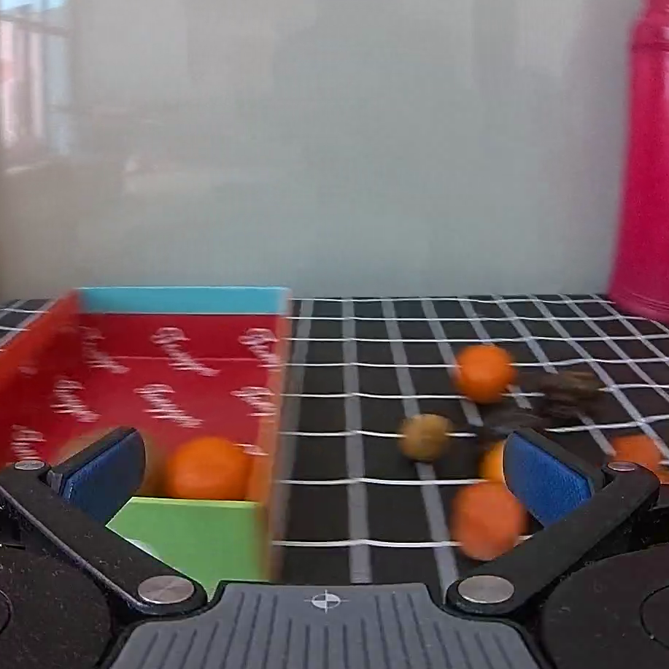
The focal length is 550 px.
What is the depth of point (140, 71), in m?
0.521
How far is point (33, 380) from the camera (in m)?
0.324
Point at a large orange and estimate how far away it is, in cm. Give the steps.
Pixel: (482, 375)
Endpoints: (454, 367), (514, 379)
Size in the image = √((514 − 454)² + (379 − 367)²) = 61 px
Actual size ≈ 4.1 cm
Depth = focal length × actual size ÷ size in the image = 550 × 4.1 ÷ 61 = 37.0 cm
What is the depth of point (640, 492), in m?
0.079
